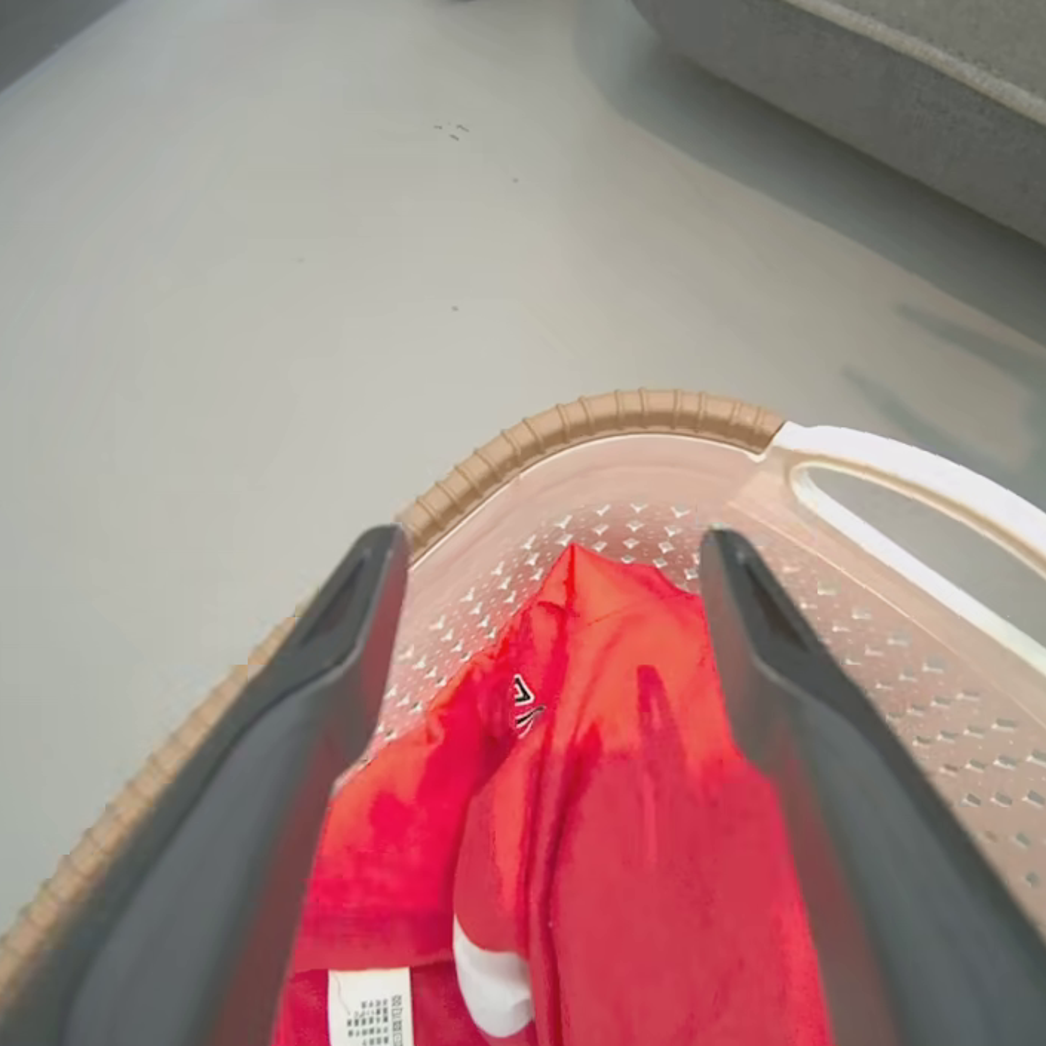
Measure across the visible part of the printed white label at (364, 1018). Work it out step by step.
Real size ≈ 2.6 cm
Endpoints: (328, 1020), (411, 1017)
Size in the image = √((411 - 328)² + (1020 - 1017)²) = 83 px
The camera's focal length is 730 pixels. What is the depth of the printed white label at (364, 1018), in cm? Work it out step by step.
Depth = focal length × real size / size in the image = 730 × 2.6 / 83 = 22.9 cm
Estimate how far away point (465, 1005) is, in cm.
22.9
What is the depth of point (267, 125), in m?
0.441
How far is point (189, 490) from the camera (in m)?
0.362
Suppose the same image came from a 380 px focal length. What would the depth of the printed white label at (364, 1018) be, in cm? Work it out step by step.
Depth = focal length × real size / size in the image = 380 × 2.6 / 83 = 11.9 cm
